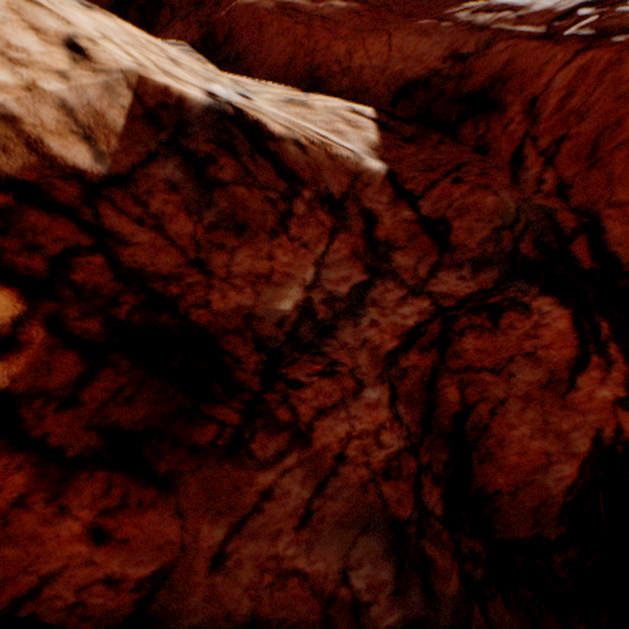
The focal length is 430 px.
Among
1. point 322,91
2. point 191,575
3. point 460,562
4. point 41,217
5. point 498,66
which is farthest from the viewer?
point 322,91

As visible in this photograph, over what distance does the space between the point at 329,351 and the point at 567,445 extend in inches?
128

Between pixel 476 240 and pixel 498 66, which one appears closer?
pixel 476 240

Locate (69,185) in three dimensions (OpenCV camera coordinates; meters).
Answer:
(-2.15, -1.11, 3.91)

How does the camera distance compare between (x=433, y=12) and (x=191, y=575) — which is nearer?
(x=191, y=575)

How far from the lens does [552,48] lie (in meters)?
6.16

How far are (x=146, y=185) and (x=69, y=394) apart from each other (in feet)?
7.04

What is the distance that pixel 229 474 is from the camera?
4.38 metres

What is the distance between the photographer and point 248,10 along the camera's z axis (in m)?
11.0

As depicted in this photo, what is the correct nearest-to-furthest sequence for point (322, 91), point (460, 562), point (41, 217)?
point (41, 217) → point (460, 562) → point (322, 91)

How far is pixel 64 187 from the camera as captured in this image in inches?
152

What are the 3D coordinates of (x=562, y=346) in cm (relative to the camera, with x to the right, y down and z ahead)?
(307, 43, 535)

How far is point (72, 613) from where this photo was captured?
3.75 m

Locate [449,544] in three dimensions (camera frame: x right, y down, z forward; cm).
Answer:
(155, 266, 478)

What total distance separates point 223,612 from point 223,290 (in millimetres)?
3140

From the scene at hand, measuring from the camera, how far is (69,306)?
3.83 metres

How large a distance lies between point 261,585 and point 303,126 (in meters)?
5.30

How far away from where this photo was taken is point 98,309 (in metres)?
4.06

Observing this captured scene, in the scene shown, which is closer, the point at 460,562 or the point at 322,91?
the point at 460,562

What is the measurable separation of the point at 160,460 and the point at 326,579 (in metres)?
2.09

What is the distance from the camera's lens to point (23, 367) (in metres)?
3.57

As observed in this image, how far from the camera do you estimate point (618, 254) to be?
5.28 meters

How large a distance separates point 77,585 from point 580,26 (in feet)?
30.1
